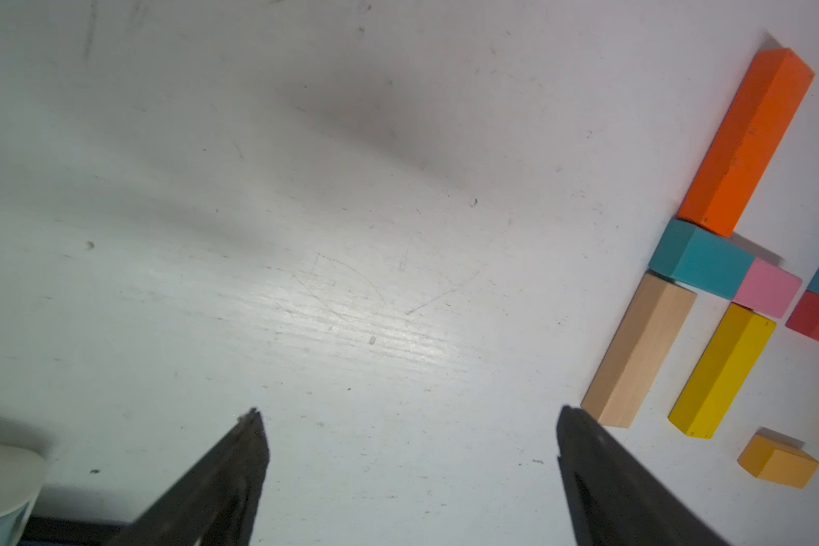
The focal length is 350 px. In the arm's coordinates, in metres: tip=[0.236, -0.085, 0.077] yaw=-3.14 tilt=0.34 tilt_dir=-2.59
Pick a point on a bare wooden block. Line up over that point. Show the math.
Bare wooden block: at (637, 348)
Going straight down, the gripper lands at: (375, 304)
Error right in the picture ≈ 0.146 m
Error up in the picture ≈ -0.041 m
Picture right, in the arm's axes = (cos(yaw), sin(yaw)) = (cos(-3.14), sin(-3.14)) = (-1.000, -0.002)
Picture up, in the arm's axes = (-sin(yaw), cos(yaw)) = (0.002, -1.000)
Move = error right × picture right + error up × picture up = 0.146 × (-1.000, -0.002) + (-0.041) × (0.002, -1.000) = (-0.146, 0.041) m
Target = tip + move = (0.236, -0.085) + (-0.146, 0.041) = (0.090, -0.044) m
Distance to move = √((-0.146)² + 0.041²) = 0.152 m
Lined up already (within 0.02 m)? 0.152 ≥ 0.02, so no
